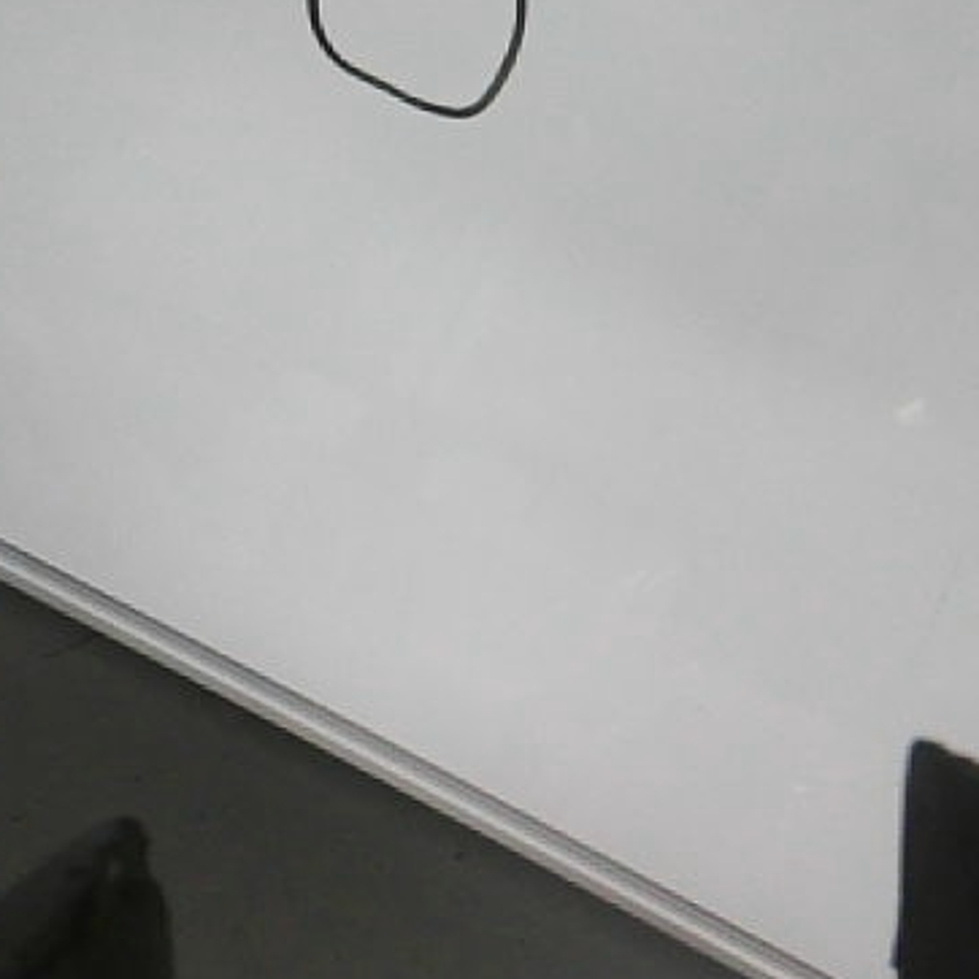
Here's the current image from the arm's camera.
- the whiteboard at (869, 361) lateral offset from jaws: right by 9.2 centimeters
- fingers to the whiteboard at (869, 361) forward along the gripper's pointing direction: 24.7 centimeters
